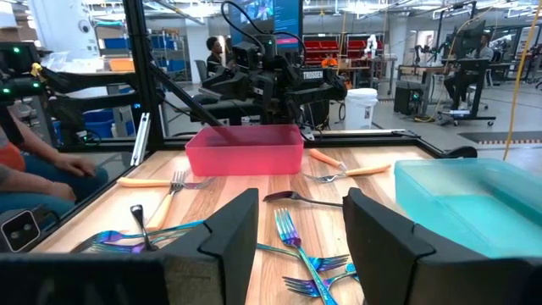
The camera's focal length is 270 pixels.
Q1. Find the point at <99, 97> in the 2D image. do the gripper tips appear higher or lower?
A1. The gripper tips are lower in the 2D image.

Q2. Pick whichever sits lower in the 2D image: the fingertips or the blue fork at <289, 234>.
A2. In the 2D image, the blue fork at <289, 234> appears lower than the fingertips.

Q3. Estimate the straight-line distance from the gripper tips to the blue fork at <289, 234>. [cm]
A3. 28.6 cm in a straight line.

